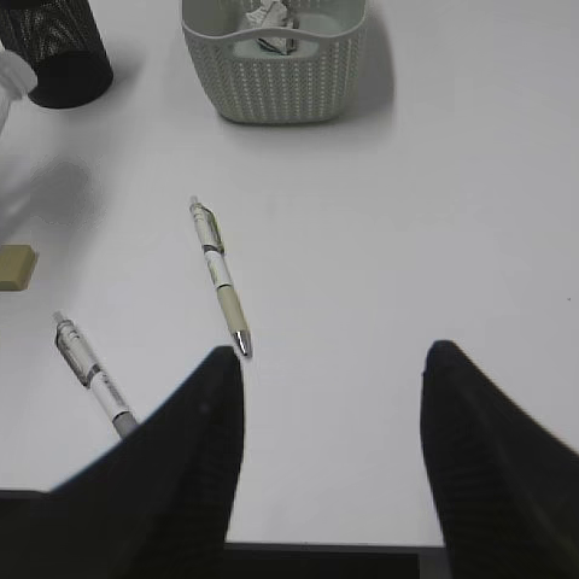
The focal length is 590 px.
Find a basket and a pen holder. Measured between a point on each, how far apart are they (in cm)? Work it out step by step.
Basket: at (276, 59), depth ≈ 44.6 cm
Pen holder: at (46, 50), depth ≈ 49.2 cm
Offset across the image ≈ 19.6 cm
Depth offset = 49.2 - 44.6 = 4.6 cm
Total distance = √(offset across the image² + depth offset²) = √(19.6² + 4.6²) = 20.1 cm
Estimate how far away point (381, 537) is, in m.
0.32
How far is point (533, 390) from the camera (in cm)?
36.8
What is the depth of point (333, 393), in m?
0.37
